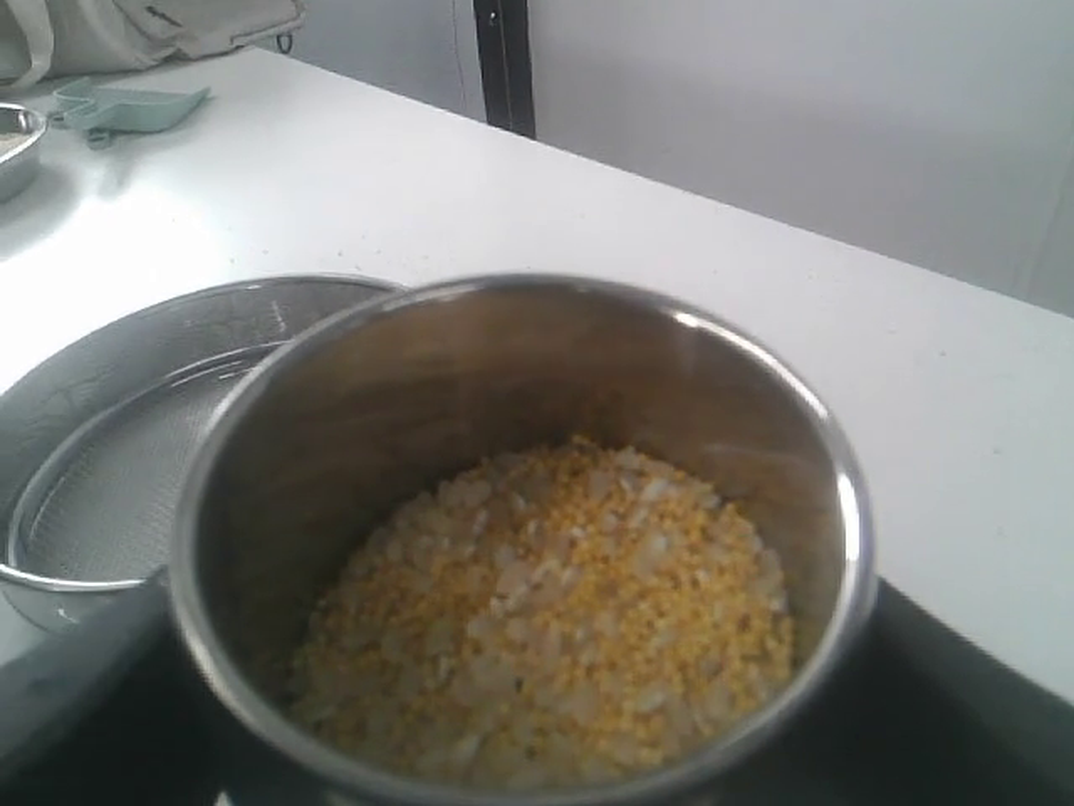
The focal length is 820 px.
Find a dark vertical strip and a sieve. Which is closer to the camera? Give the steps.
Dark vertical strip: at (509, 83), depth ≈ 120.8 cm
Sieve: at (103, 427), depth ≈ 40.5 cm
Depths: 40.5 < 120.8
Closer: sieve
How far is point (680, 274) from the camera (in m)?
0.505
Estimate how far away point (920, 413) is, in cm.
38.8
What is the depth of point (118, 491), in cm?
38.0
